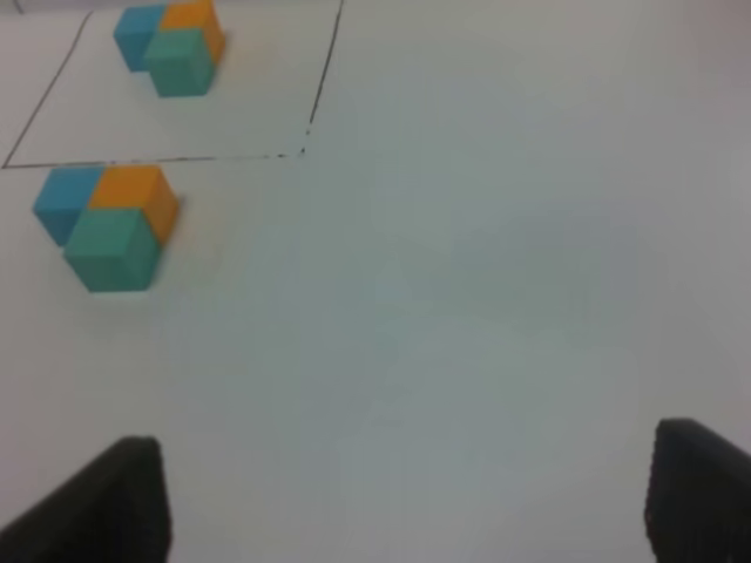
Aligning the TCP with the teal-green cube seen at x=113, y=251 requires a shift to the left.
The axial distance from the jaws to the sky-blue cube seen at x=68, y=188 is 38.5 cm.
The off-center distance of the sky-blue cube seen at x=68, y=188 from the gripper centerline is 20.2 cm left.
